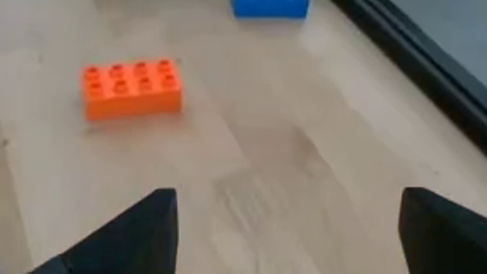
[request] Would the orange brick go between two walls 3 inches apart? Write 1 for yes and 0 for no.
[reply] 1
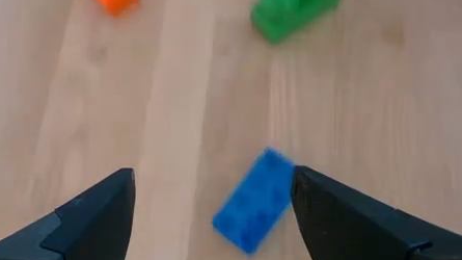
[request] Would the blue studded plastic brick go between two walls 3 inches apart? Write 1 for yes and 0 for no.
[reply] 1
